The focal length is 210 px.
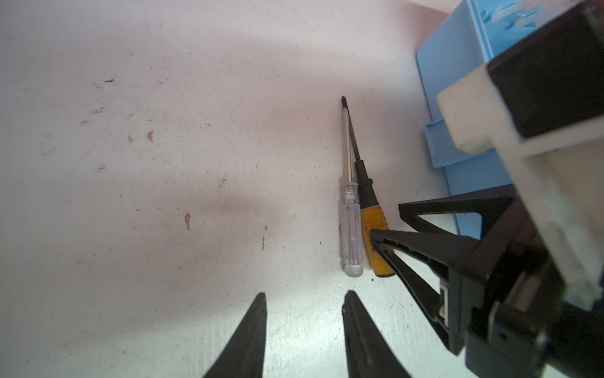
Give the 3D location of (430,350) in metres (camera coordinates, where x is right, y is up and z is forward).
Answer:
(0.116, -0.143, 0.195)

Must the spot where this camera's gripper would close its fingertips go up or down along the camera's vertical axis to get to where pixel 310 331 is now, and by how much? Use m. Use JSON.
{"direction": "down", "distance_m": 0.056}

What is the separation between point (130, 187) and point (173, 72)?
90 mm

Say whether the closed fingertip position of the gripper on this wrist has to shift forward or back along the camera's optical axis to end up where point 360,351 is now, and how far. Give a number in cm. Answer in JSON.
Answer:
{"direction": "back", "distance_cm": 2.4}

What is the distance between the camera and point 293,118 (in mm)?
196

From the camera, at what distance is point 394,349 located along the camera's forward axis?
184 mm

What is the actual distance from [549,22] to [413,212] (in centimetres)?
13.4

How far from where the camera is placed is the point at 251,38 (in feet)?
0.652

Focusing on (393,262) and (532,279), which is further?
(393,262)

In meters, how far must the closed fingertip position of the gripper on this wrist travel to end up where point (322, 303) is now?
0.089

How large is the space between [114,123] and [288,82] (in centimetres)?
14.0

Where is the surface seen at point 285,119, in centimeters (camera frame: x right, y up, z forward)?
(-1.7, 5.6, 19.4)

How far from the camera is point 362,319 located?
0.076 meters

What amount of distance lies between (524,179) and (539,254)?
0.121 ft

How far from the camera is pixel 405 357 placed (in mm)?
186

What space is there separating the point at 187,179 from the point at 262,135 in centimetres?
6.8

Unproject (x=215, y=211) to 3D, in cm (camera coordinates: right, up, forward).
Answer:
(-6.7, -1.8, 16.0)

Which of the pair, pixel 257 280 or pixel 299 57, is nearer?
pixel 257 280

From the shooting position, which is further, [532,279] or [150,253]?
[150,253]

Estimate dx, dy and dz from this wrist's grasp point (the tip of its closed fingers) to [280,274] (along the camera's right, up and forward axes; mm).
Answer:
(-18, -14, 72)

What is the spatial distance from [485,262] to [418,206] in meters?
0.081

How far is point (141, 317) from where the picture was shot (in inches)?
5.29

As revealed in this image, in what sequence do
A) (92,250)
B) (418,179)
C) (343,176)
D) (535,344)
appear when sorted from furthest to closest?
(418,179) → (343,176) → (92,250) → (535,344)

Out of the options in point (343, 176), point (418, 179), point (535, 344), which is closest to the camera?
point (535, 344)

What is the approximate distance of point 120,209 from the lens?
141 millimetres

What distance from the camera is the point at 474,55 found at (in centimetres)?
20.0

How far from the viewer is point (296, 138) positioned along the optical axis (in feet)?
0.634
